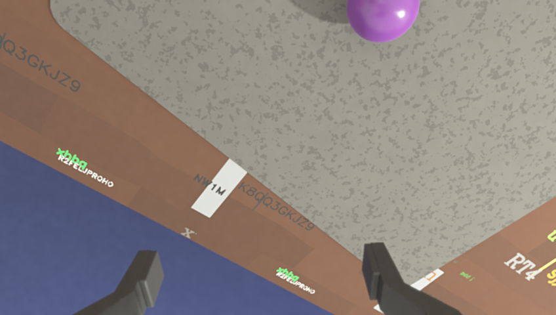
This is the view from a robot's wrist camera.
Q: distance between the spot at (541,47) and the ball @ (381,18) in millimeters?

135

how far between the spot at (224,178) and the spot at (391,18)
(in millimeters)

180

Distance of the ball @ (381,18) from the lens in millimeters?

208

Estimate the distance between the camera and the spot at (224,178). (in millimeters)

313

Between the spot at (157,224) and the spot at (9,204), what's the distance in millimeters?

233

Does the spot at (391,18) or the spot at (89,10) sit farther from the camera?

spot at (89,10)

